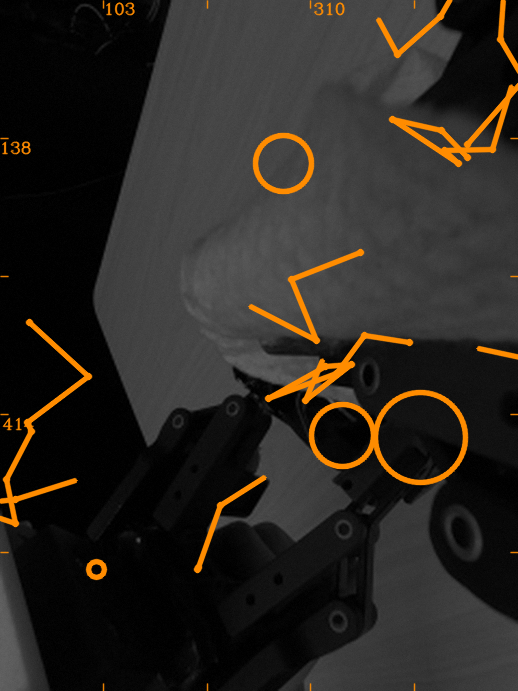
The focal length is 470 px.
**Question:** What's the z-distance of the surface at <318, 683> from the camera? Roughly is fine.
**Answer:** 0.34 m

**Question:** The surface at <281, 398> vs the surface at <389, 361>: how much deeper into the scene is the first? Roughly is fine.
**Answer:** 0.08 m

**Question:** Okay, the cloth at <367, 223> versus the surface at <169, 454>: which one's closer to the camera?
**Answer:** The cloth at <367, 223>

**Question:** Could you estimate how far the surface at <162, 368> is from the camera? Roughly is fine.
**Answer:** 0.49 m

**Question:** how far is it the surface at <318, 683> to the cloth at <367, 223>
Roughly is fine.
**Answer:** 0.39 m

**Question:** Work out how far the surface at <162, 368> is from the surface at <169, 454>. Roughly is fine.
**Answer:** 0.34 m

